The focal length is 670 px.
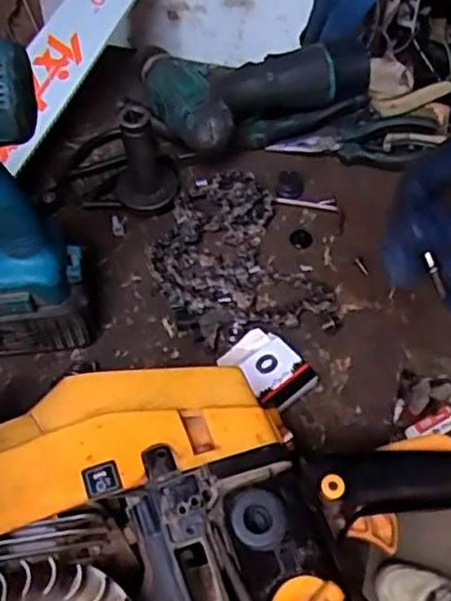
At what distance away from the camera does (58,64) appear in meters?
0.622

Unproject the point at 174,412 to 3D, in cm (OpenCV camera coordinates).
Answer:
(-2.6, 5.7, 34.5)

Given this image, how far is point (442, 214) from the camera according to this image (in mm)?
306

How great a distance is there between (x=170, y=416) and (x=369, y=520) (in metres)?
0.129

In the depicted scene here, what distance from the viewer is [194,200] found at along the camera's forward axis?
1.943ft

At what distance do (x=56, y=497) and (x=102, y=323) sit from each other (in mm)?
241

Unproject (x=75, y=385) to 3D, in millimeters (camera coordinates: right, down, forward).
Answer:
(-80, 45, 360)

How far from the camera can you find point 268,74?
596 millimetres

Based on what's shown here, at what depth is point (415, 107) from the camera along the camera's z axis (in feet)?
2.158

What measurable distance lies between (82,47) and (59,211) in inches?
6.66

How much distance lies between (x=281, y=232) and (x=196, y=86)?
0.152 metres

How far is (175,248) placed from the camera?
56.4cm

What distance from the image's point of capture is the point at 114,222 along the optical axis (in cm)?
58.7

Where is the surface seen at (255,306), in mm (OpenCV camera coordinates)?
(24, 5, 538)

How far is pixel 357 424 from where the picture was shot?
0.482 metres

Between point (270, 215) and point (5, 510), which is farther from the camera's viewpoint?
point (270, 215)

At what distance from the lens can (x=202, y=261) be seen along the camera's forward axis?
56.0cm

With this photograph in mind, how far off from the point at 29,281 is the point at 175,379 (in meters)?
0.156

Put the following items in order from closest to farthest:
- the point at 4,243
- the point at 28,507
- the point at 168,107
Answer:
1. the point at 28,507
2. the point at 4,243
3. the point at 168,107

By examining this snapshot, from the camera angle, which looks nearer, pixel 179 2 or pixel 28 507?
pixel 28 507

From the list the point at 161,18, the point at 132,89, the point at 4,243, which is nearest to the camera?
the point at 4,243

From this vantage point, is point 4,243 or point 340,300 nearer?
point 4,243

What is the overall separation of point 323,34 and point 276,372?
347 millimetres
